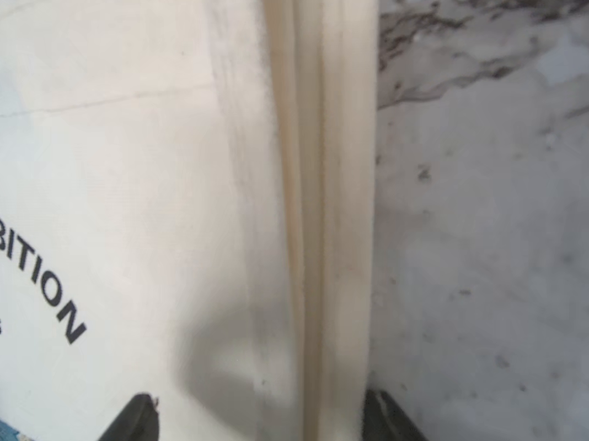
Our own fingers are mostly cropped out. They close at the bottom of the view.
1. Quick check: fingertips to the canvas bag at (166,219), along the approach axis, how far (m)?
0.021 m.
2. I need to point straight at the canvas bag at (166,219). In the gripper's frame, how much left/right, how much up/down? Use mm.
22 mm left; 43 mm up.
